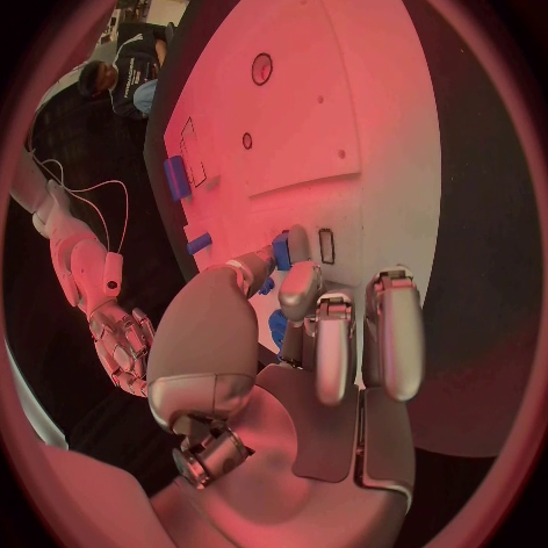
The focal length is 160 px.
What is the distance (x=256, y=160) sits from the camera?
4.95 inches

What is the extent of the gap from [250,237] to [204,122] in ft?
0.415

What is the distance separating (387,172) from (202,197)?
0.240 meters

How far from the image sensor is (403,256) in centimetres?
8.7

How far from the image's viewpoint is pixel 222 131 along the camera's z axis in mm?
137

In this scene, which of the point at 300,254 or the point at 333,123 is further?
the point at 300,254

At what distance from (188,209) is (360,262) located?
30.6 centimetres

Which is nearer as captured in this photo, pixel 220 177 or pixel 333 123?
pixel 333 123

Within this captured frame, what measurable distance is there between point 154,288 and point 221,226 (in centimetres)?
82.0

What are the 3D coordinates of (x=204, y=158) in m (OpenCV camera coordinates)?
(-0.081, -0.108, 0.155)

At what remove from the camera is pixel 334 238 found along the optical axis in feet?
0.367

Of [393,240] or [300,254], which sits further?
[300,254]

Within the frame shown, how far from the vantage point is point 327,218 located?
0.109 metres

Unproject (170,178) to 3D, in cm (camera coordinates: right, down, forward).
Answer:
(-17.0, -12.6, 20.8)

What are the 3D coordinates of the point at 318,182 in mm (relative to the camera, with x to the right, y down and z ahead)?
(33, -54, 108)

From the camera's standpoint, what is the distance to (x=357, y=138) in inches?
2.93

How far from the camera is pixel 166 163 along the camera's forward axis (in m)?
0.198

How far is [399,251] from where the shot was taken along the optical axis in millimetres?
88

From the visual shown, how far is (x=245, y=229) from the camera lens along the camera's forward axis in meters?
0.184

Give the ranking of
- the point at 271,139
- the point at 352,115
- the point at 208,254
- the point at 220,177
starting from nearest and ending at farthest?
the point at 352,115 → the point at 271,139 → the point at 220,177 → the point at 208,254

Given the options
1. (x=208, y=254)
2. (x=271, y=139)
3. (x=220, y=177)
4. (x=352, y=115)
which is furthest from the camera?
(x=208, y=254)

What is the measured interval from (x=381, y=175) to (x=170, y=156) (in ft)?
1.135

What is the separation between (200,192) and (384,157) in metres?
0.242
